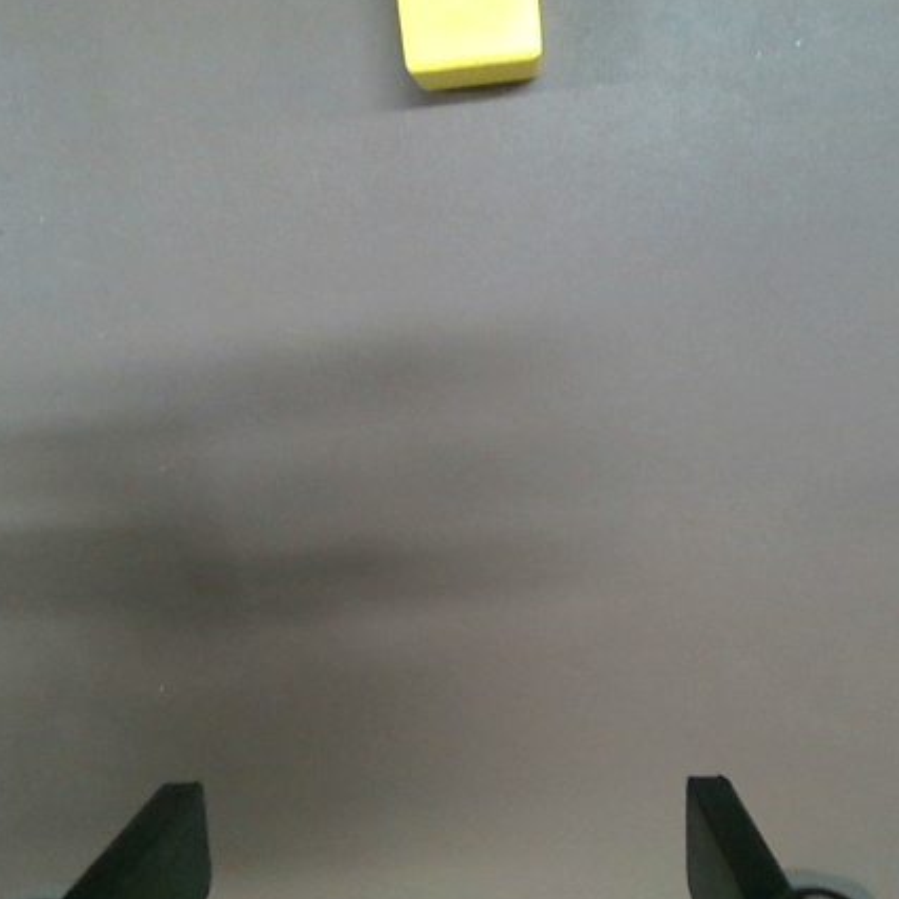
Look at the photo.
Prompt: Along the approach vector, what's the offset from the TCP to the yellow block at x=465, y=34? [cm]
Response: 15.4

